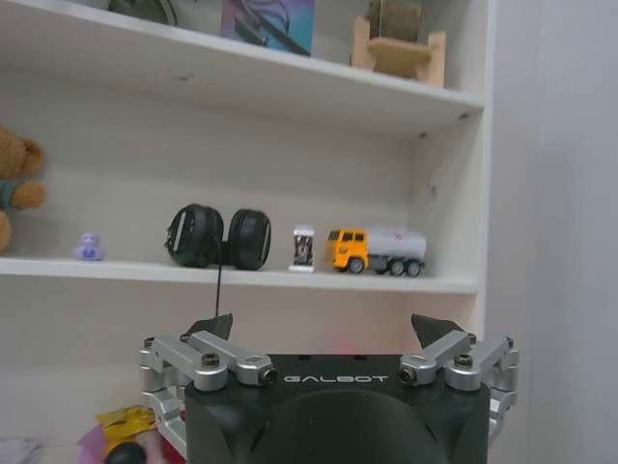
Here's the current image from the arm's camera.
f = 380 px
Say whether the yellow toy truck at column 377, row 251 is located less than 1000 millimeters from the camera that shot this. yes
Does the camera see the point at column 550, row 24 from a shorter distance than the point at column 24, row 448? no
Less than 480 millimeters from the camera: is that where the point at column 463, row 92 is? no
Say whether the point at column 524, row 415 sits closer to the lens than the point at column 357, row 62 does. no
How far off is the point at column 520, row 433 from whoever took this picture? approx. 1036 millimeters
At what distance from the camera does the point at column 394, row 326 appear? approx. 886 millimeters
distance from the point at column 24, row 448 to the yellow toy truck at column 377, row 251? approx. 706 millimeters
